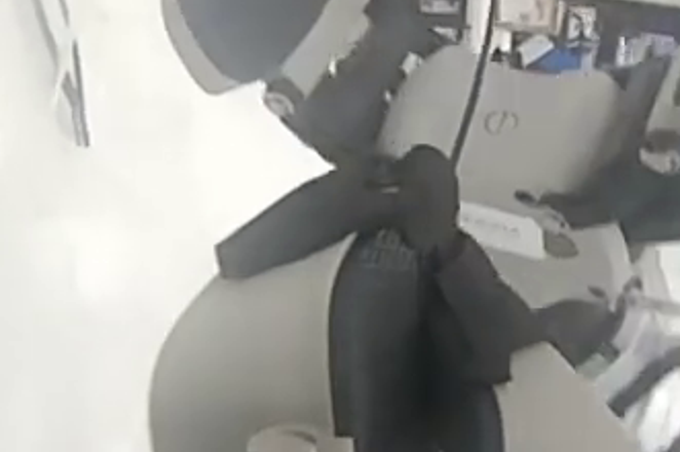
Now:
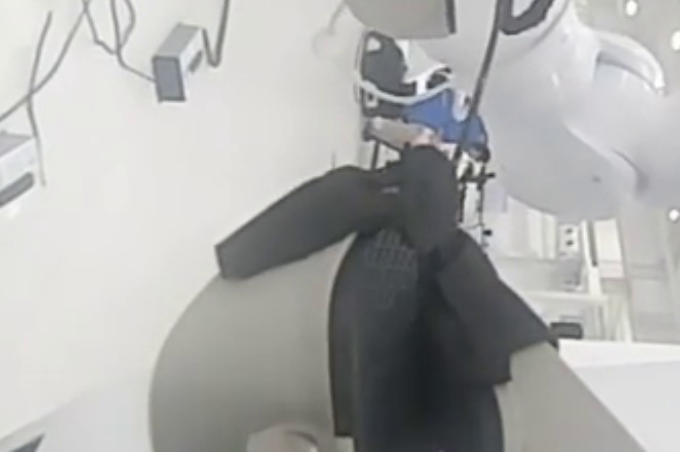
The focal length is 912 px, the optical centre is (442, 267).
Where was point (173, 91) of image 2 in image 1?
out of view
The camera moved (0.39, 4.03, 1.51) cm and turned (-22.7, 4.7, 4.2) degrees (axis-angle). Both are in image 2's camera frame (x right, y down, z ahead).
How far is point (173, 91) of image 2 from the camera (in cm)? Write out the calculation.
Same point in image 1: out of view, so can't triangulate
Depth ~ 241.2 cm
